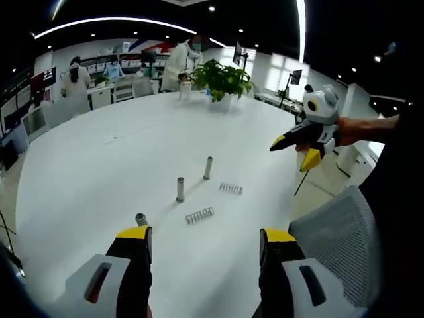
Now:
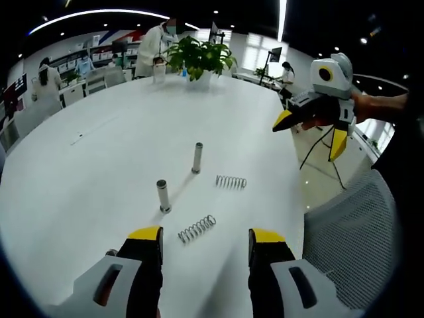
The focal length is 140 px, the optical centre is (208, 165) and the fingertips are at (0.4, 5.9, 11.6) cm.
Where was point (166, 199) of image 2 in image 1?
[182, 192]
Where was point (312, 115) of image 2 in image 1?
[304, 139]
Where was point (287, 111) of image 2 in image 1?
[282, 136]
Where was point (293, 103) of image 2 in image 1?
[289, 131]
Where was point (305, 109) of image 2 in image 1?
[298, 134]
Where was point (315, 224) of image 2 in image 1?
[297, 231]
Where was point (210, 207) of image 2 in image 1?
[212, 203]
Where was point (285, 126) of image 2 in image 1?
[280, 147]
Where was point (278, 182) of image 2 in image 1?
[272, 193]
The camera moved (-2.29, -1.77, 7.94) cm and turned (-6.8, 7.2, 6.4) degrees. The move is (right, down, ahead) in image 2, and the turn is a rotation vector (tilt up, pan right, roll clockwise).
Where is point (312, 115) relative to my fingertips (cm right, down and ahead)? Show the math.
In image 1: (304, 139)
Lens distortion: too large to triangulate
Depth by eye ≈ 19.2 cm
Right of the camera ≈ 19.0 cm
Down from the camera ≈ -9.0 cm
Offset = (right, down, depth) − fingertips = (19.0, -9.0, 19.2) − (0.4, 5.9, 11.6) = (18.6, -14.9, 7.6) cm
Between the fingers? no
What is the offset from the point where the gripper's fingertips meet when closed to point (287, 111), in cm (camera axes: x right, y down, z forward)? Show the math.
In image 1: (282, 136)
Lens distortion: too large to triangulate
Depth by eye ≈ 20.2 cm
Right of the camera ≈ 13.6 cm
Down from the camera ≈ -9.3 cm
Offset = (right, down, depth) − fingertips = (13.6, -9.3, 20.2) − (0.4, 5.9, 11.6) = (13.2, -15.2, 8.6) cm
Between the fingers? no
